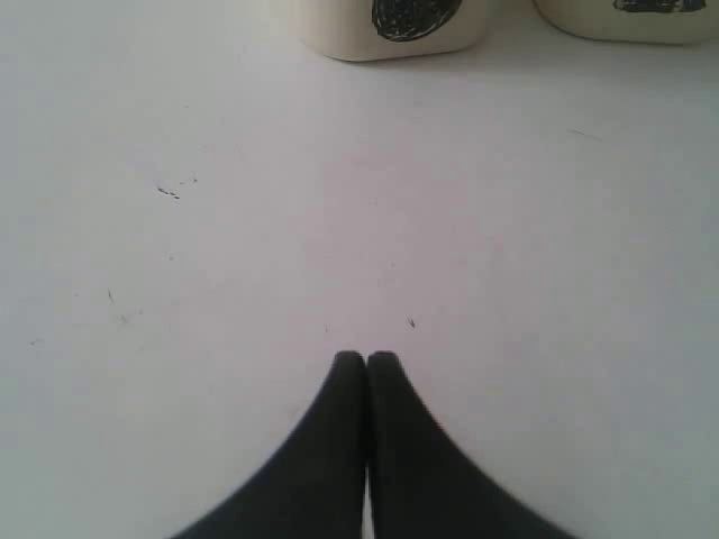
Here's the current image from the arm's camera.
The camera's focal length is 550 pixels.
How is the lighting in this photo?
Soft and fairly dim
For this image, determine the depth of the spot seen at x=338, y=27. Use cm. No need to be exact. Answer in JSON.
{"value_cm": 37}
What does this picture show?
A dark gripper reaches over a pale, scuffed surface, with the lower parts of two cream containers with dark markings at the top edge.
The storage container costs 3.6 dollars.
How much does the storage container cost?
The storage container costs 3.6 dollars.
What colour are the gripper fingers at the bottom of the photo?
Black or dark grey
